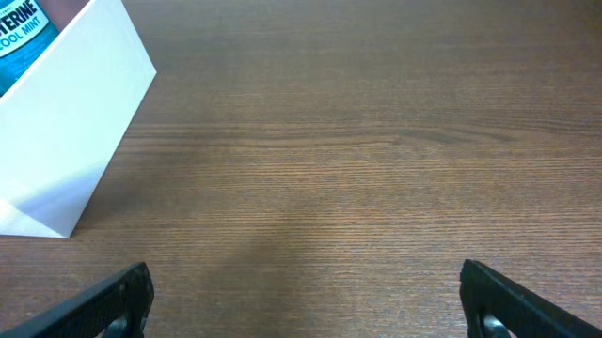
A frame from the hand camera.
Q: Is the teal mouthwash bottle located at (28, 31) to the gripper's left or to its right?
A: From what I can see, left.
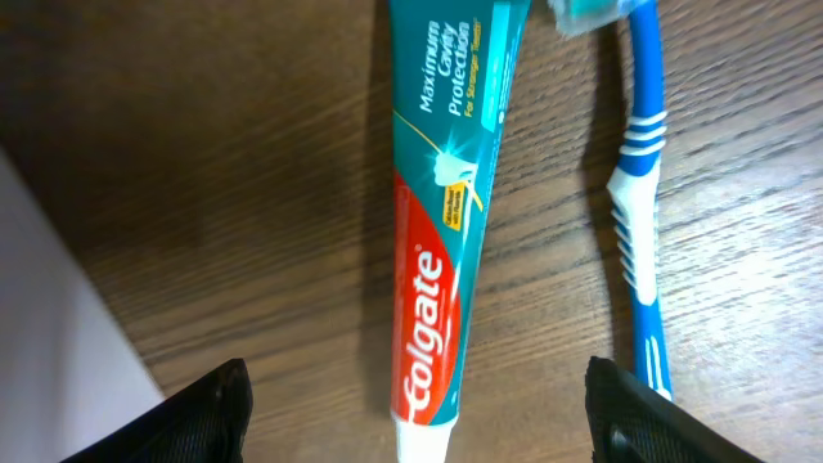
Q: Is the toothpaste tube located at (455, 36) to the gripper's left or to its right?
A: From what I can see, right.
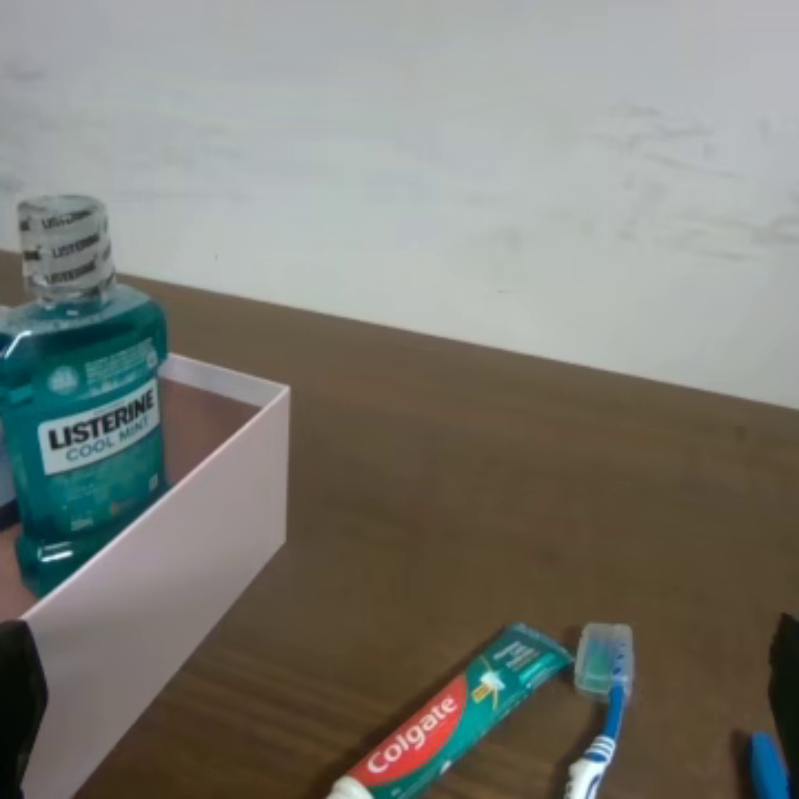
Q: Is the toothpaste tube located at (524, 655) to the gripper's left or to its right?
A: From what I can see, right.
